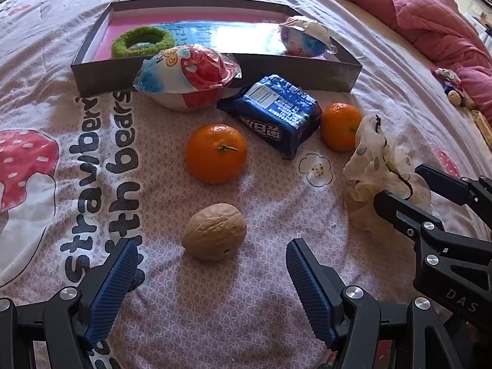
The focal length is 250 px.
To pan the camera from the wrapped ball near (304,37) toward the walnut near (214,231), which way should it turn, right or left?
left

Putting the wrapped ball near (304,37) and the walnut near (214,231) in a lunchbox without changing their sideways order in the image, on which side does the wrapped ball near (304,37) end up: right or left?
right

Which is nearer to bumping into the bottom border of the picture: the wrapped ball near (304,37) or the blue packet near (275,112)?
the blue packet

